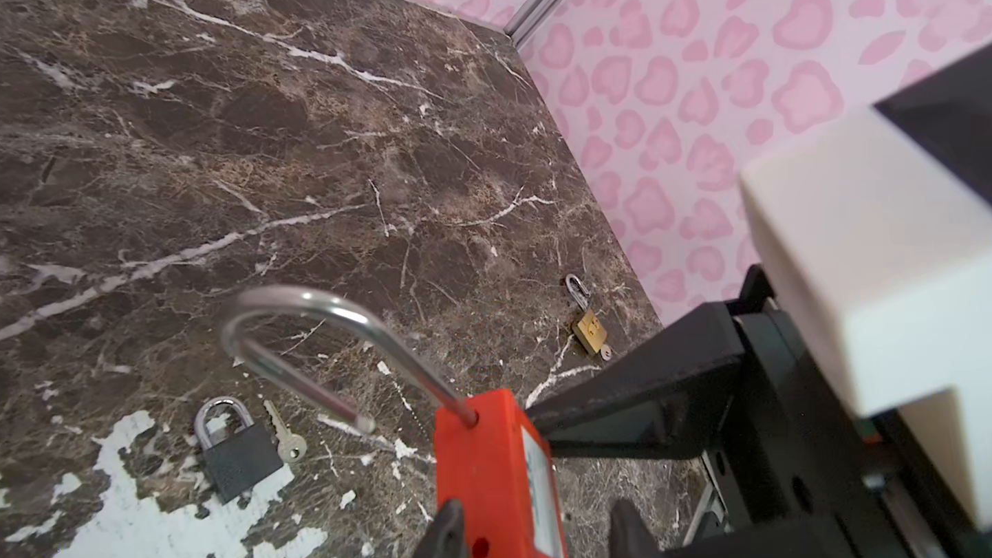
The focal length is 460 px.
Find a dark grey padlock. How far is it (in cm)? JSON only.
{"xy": [238, 457], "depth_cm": 25.0}
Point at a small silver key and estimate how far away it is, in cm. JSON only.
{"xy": [283, 435], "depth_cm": 28.0}
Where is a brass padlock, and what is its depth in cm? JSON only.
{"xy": [589, 328], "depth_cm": 53.9}
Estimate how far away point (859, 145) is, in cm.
6.3
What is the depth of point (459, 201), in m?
0.499
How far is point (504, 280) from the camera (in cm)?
49.3
